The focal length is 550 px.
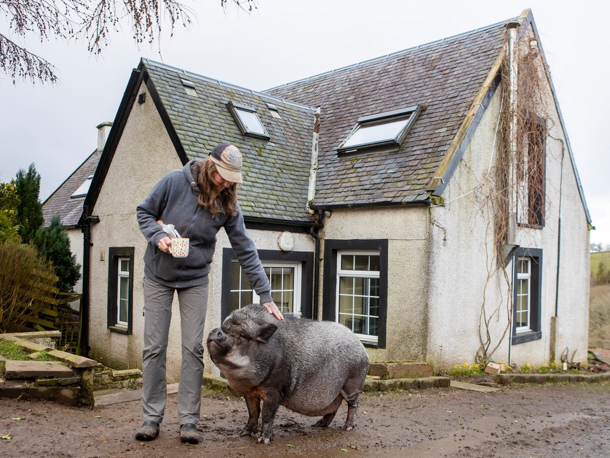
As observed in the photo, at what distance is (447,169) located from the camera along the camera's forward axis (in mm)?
9409

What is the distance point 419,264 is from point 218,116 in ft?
16.4

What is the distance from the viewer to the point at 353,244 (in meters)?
10.3

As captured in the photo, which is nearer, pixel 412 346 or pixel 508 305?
pixel 412 346

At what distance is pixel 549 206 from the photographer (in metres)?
12.6

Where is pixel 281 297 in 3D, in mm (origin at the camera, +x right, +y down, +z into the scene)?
(-449, 1301, 10483)

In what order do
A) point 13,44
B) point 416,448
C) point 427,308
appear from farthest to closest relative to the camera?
point 427,308 > point 13,44 > point 416,448

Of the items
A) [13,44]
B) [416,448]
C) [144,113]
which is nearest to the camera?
[416,448]

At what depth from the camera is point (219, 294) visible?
364 inches

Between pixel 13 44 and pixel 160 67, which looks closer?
pixel 13 44

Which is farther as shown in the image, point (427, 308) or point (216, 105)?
point (216, 105)

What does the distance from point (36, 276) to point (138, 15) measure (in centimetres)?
732

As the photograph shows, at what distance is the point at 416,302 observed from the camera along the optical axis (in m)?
9.30

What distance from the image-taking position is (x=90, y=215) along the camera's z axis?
12528mm

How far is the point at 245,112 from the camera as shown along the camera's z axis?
1208 cm

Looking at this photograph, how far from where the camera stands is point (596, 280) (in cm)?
2737

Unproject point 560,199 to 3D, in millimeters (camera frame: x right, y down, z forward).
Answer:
(6027, -690, 12967)

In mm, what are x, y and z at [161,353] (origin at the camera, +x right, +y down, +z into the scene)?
(-1114, 968, 4319)

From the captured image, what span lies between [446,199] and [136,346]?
6505mm

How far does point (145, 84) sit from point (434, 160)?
18.9 ft

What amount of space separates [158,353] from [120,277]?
7.91 m

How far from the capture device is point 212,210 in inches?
170

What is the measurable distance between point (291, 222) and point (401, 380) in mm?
3772
